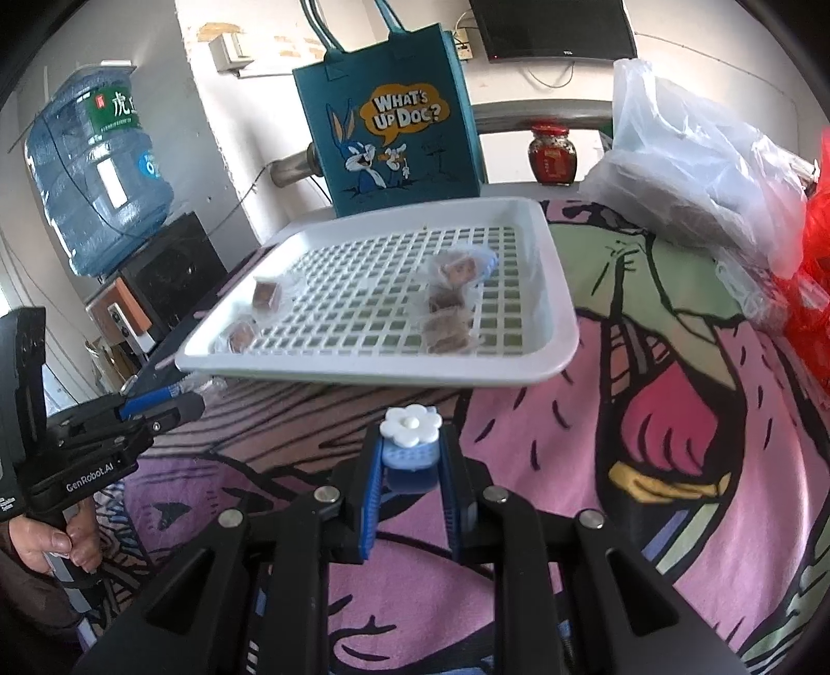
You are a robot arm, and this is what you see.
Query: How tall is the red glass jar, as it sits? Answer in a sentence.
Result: It's 3.5 inches tall.
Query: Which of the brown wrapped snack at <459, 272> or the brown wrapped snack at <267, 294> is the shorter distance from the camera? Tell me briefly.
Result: Looks like the brown wrapped snack at <459, 272>.
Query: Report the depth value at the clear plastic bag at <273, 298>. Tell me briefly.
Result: 10.4 inches, roughly.
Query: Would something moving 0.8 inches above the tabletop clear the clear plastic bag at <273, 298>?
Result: no
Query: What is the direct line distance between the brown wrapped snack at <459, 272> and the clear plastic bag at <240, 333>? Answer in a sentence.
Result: The distance is about 7.3 inches.
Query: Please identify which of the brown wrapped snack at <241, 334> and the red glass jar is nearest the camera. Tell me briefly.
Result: Should be the brown wrapped snack.
